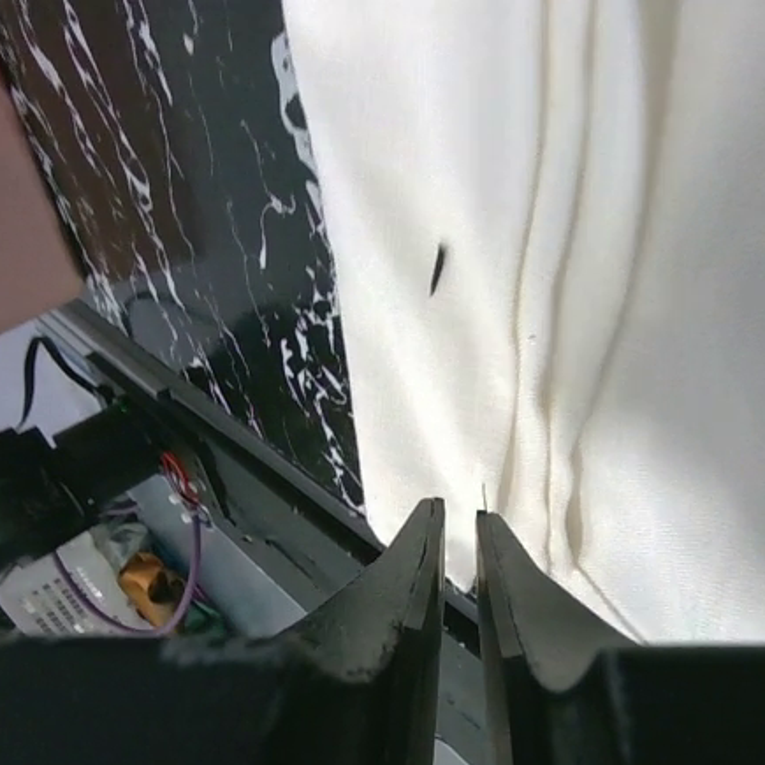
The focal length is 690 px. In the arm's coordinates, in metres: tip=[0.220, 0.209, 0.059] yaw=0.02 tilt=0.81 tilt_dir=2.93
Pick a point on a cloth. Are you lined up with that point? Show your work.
Cloth: at (714, 343)
Going straight down, the gripper lands at: (576, 431)
Offset right in the image ≈ 0.026 m
Offset up in the image ≈ 0.033 m
Image right, in the arm's axes = (cos(yaw), sin(yaw)) = (cos(0.02), sin(0.02)) = (1.000, 0.020)
Image up, in the arm's axes = (-sin(yaw), cos(yaw)) = (-0.020, 1.000)
Move = offset right * image right + offset up * image up = 0.026 * (1.000, 0.020) + 0.033 * (-0.020, 1.000) = (0.025, 0.034) m
New position = tip + move = (0.220, 0.209) + (0.025, 0.034) = (0.245, 0.243) m
Distance to move = sqrt(0.025^2 + 0.034^2) = 0.042 m
Lined up (within 0.02 m)? 0.042 >= 0.02, so no
